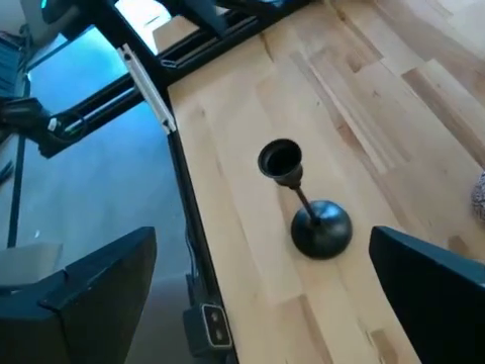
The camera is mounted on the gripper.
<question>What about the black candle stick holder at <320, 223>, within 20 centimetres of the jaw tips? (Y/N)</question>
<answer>N</answer>
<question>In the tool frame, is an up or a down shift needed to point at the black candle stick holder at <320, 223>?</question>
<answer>down</answer>
